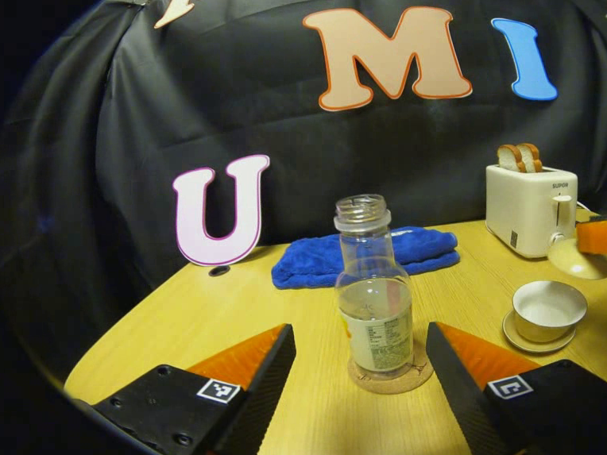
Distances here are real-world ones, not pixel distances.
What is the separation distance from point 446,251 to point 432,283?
0.072 metres

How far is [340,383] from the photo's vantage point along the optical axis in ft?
0.658

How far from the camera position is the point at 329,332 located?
286 millimetres

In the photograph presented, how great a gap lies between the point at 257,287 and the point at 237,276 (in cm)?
8.3

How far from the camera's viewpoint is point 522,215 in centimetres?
29.2

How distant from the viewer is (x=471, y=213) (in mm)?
500

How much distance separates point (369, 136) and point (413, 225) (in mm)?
255

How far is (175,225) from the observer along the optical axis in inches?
25.53

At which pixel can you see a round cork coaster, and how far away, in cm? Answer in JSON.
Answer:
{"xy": [392, 382], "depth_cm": 17.9}

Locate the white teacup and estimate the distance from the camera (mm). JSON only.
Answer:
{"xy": [549, 309], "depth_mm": 149}

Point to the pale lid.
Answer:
(578,260)

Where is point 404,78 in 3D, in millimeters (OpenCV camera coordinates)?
(194, -361, 419)

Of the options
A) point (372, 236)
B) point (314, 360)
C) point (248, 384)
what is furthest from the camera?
point (314, 360)

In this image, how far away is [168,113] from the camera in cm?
53.6

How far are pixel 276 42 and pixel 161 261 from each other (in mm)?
741

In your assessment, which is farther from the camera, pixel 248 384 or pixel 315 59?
pixel 315 59

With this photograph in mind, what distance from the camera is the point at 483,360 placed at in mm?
76

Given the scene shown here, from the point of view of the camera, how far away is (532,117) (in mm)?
346

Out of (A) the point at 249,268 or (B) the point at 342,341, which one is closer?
(B) the point at 342,341

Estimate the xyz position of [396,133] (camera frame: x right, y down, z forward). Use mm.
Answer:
(190, -231, 481)
